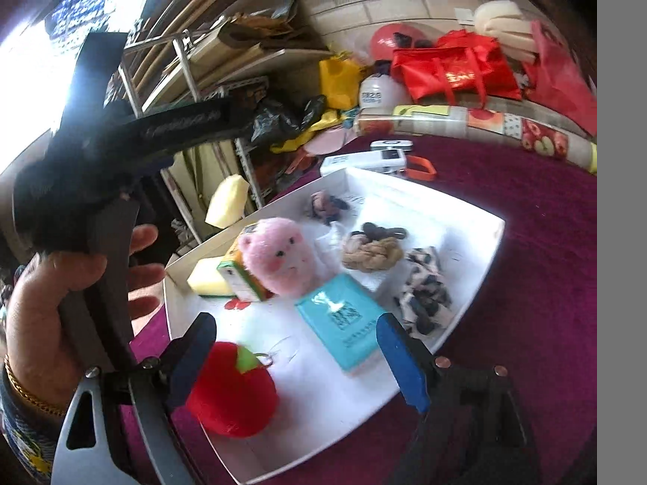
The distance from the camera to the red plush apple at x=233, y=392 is 11 cm.
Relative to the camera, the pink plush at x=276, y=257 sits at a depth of 18 cm.
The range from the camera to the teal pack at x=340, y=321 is 15 cm.
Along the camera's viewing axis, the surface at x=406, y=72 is 47 cm out.
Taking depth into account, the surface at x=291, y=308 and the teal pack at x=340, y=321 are 6 cm apart.
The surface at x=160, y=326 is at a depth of 23 cm.
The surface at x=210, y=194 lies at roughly 130 cm from the camera.
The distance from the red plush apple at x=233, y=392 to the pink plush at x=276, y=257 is 11 cm.
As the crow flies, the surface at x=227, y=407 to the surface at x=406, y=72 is 82 cm.
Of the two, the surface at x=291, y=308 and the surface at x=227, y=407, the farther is the surface at x=291, y=308.
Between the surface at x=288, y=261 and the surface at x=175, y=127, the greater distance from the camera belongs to the surface at x=288, y=261.
